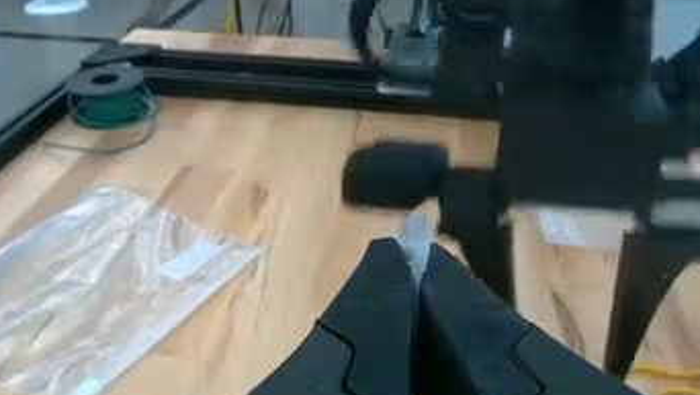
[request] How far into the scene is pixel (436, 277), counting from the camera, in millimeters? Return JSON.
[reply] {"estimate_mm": 91}
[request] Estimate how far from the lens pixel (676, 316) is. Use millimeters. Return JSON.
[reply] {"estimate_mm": 393}
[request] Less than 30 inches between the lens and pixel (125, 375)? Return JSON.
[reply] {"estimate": true}
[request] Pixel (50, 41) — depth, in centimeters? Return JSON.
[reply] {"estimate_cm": 291}
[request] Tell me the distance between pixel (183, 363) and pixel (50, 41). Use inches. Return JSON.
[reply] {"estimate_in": 116}
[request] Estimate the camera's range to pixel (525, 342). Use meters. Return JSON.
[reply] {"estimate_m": 0.07}
